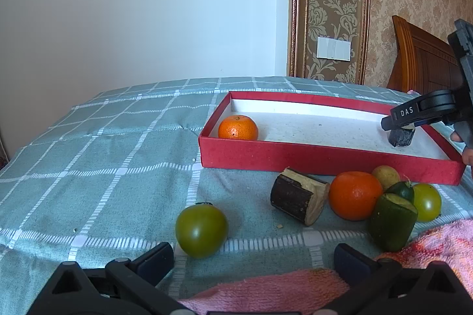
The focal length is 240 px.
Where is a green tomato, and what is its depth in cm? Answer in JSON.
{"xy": [201, 229], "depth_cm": 13.8}
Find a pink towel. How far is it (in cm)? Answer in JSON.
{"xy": [457, 257], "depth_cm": 12.0}
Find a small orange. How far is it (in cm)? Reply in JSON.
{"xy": [237, 127], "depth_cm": 24.3}
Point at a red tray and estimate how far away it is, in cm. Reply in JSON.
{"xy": [293, 157], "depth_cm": 22.2}
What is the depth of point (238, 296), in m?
0.112
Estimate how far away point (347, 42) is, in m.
0.834
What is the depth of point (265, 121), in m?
0.343
